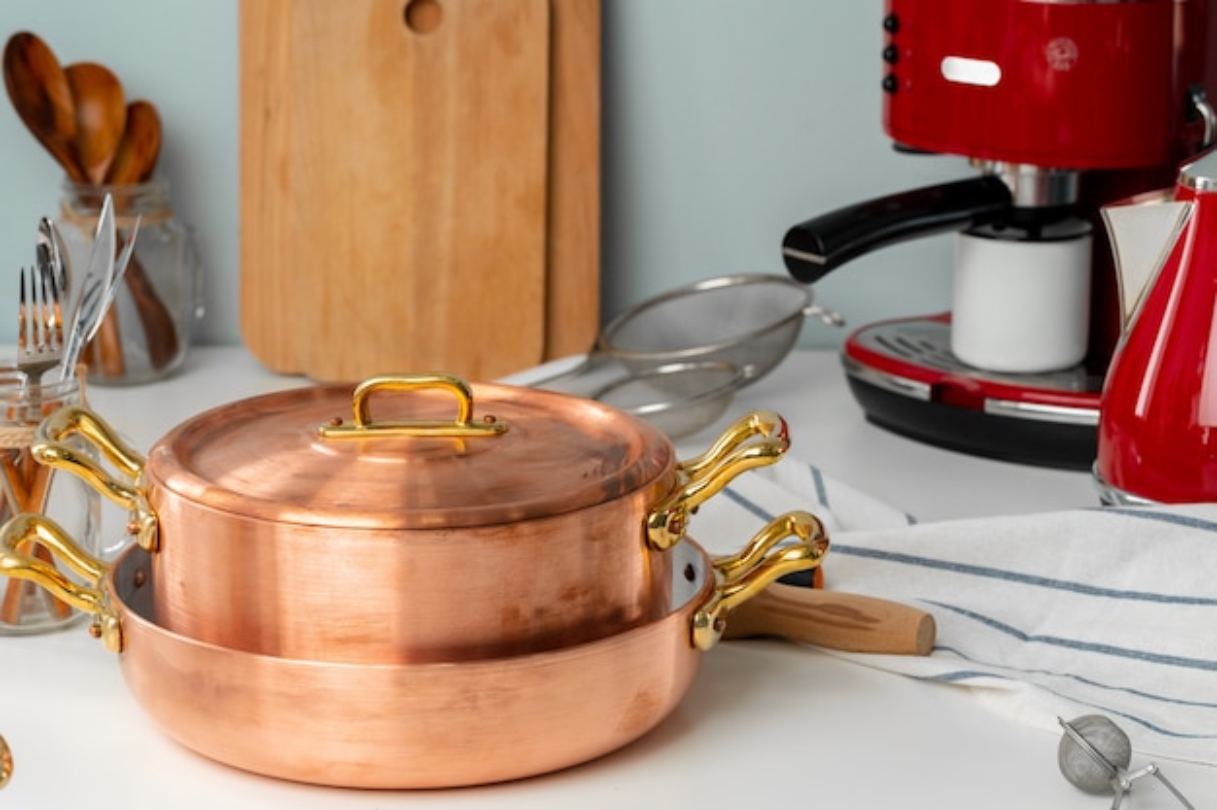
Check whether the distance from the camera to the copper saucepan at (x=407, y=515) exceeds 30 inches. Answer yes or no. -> yes
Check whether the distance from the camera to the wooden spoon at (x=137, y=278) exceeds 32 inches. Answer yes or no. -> yes
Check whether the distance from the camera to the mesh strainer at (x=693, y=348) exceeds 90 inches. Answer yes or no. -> no
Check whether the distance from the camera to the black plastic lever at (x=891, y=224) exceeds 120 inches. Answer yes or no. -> no
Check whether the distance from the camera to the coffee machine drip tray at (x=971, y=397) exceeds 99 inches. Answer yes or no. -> no
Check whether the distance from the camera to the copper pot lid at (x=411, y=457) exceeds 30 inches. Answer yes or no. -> yes
